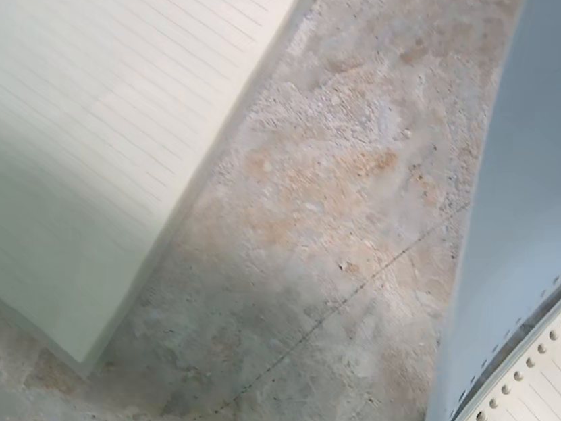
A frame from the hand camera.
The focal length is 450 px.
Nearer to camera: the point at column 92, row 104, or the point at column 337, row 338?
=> point at column 337, row 338
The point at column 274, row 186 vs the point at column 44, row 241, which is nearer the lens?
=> point at column 274, row 186
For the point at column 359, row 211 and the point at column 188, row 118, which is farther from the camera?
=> point at column 188, row 118
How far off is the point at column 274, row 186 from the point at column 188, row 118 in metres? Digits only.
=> 0.066
